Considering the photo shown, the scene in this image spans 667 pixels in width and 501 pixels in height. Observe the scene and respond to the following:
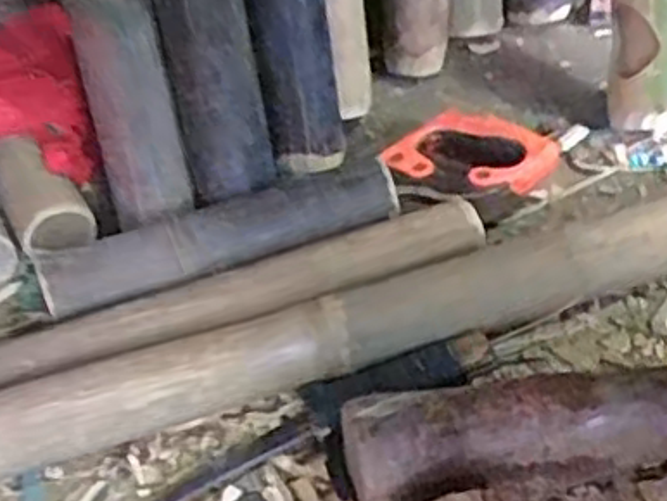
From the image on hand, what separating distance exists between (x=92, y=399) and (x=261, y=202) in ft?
0.631

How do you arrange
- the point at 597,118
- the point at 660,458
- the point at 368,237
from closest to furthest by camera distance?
the point at 660,458
the point at 368,237
the point at 597,118

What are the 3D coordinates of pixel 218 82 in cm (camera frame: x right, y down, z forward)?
(-8.6, -12.5, 74.1)

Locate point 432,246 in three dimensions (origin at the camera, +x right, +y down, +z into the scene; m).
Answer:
(0.069, -0.003, 0.684)

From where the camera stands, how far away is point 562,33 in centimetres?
98.1

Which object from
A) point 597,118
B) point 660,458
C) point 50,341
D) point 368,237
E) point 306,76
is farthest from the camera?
point 597,118

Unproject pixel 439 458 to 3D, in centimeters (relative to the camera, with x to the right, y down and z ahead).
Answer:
(5.9, 11.6, 53.9)

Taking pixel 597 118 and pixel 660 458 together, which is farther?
pixel 597 118

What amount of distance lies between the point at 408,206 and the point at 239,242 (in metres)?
0.143

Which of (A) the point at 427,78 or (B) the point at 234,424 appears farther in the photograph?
(A) the point at 427,78

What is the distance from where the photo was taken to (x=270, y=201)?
702 mm

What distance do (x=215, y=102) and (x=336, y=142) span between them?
0.376ft

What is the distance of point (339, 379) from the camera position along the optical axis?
634 millimetres

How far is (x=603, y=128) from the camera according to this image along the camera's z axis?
843 mm

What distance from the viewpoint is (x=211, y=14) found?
0.716 metres

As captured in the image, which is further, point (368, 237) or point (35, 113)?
point (35, 113)

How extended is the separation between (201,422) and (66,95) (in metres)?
0.351

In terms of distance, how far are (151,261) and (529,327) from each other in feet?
0.875

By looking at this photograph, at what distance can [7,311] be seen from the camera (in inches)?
29.05

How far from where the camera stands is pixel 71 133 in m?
0.798

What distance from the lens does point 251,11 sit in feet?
2.399

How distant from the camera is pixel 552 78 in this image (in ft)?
3.077

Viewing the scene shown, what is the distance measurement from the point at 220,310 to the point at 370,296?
101 millimetres
